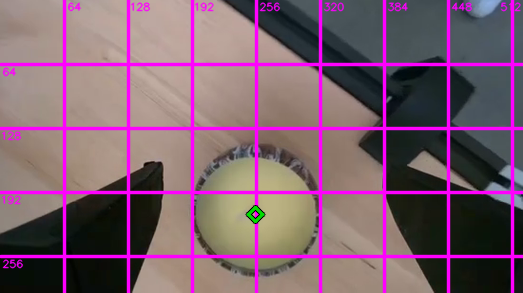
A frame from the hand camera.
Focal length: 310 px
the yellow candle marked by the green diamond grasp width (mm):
60
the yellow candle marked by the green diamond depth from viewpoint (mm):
148
